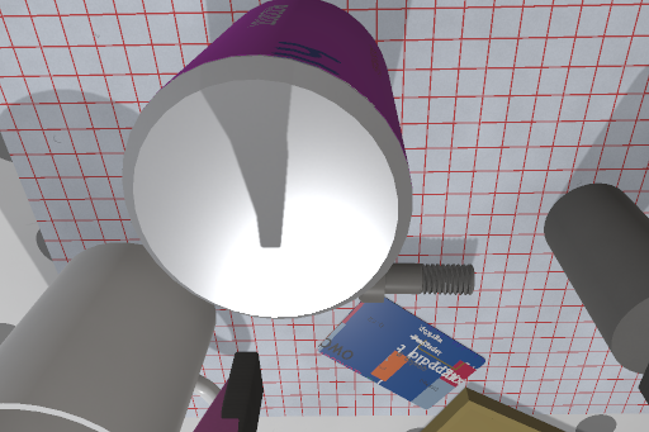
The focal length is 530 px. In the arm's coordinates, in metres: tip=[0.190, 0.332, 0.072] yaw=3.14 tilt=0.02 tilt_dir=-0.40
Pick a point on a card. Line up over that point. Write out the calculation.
Card: pixel (401, 352)
Where the gripper would land: (406, 153)
Gap right in the picture ≈ 0.003 m
Gap up in the picture ≈ -0.121 m
Picture right, in the arm's axes = (cos(yaw), sin(yaw)) = (cos(3.14), sin(3.14)) = (-1.000, 0.002)
Picture up, in the arm's axes = (-sin(yaw), cos(yaw)) = (-0.002, -1.000)
Move = gap right × picture right + gap up × picture up = 0.003 × (-1.000, 0.002) + (-0.121) × (-0.002, -1.000) = (-0.003, 0.121) m
New position = tip + move = (0.190, 0.332) + (-0.003, 0.121) = (0.187, 0.453) m
Length of the move = √((-0.003)² + 0.121²) = 0.121 m
Lined up to begin with (within 0.02 m)? 0.121 ≥ 0.02, so no
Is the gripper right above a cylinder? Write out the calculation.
Cylinder: pixel (634, 279)
Where the gripper would land: (406, 153)
Gap right in the picture ≈ 0.077 m
Gap up in the picture ≈ -0.020 m
Picture right, in the arm's axes = (cos(yaw), sin(yaw)) = (cos(3.14), sin(3.14)) = (-1.000, 0.002)
Picture up, in the arm's axes = (-sin(yaw), cos(yaw)) = (-0.002, -1.000)
Move = gap right × picture right + gap up × picture up = 0.077 × (-1.000, 0.002) + (-0.020) × (-0.002, -1.000) = (-0.077, 0.020) m
New position = tip + move = (0.190, 0.332) + (-0.077, 0.020) = (0.113, 0.352) m
Length of the move = √((-0.077)² + 0.020²) = 0.080 m
Lined up (within 0.02 m)? 0.080 ≥ 0.02, so no
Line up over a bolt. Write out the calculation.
Bolt: pixel (422, 280)
Where the gripper would land: (406, 153)
Gap right in the picture ≈ 0.009 m
Gap up in the picture ≈ -0.057 m
Picture right, in the arm's axes = (cos(yaw), sin(yaw)) = (cos(3.14), sin(3.14)) = (-1.000, 0.002)
Picture up, in the arm's axes = (-sin(yaw), cos(yaw)) = (-0.002, -1.000)
Move = gap right × picture right + gap up × picture up = 0.009 × (-1.000, 0.002) + (-0.057) × (-0.002, -1.000) = (-0.009, 0.057) m
New position = tip + move = (0.190, 0.332) + (-0.009, 0.057) = (0.181, 0.389) m
Length of the move = √((-0.009)² + 0.057²) = 0.058 m
Lined up to begin with (within 0.02 m)? 0.058 ≥ 0.02, so no
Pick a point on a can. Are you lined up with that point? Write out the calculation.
Can: pixel (274, 165)
Where the gripper would land: (406, 153)
Gap right in the picture ≈ -0.043 m
Gap up in the picture ≈ 0.040 m (measured parallel to the ground, though from here the point appears below the landing spot)
Picture right, in the arm's axes = (cos(yaw), sin(yaw)) = (cos(3.14), sin(3.14)) = (-1.000, 0.002)
Picture up, in the arm's axes = (-sin(yaw), cos(yaw)) = (-0.002, -1.000)
Move = gap right × picture right + gap up × picture up = -0.043 × (-1.000, 0.002) + 0.040 × (-0.002, -1.000) = (0.043, -0.040) m
New position = tip + move = (0.190, 0.332) + (0.043, -0.040) = (0.233, 0.292) m
Length of the move = √(0.043² + (-0.040)²) = 0.059 m
Lined up (within 0.02 m)? 0.059 ≥ 0.02, so no
